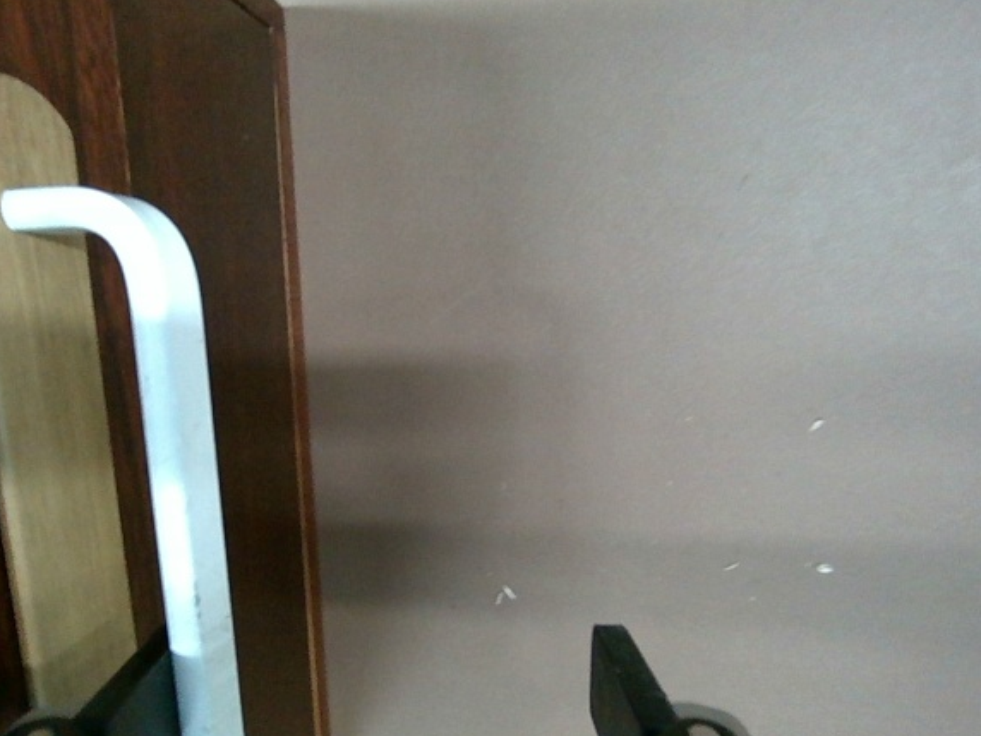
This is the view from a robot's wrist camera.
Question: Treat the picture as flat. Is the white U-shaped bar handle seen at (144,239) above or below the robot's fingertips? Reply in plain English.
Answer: The white U-shaped bar handle seen at (144,239) appears above the robot's fingertips in the picture.

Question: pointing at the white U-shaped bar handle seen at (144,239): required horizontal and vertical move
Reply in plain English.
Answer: 0.040 meters left and 0.096 meters up should do it.

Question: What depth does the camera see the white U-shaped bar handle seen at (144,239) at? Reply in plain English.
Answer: About 0.113 meters from the camera.

